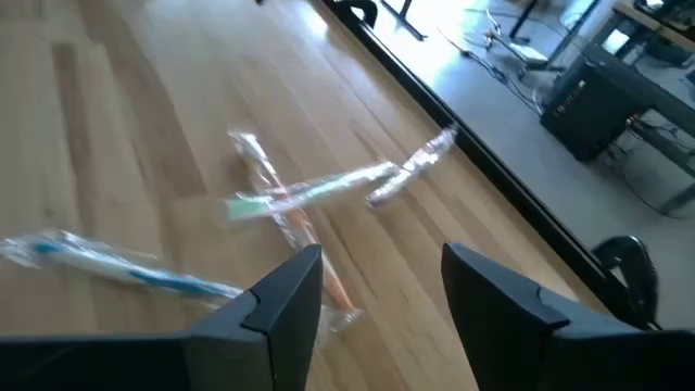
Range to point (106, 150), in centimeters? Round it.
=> about 29cm
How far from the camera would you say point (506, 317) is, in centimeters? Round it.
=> about 7cm
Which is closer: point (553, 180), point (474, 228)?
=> point (474, 228)
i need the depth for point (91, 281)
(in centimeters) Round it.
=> about 22cm
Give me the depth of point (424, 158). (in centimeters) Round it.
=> about 42cm
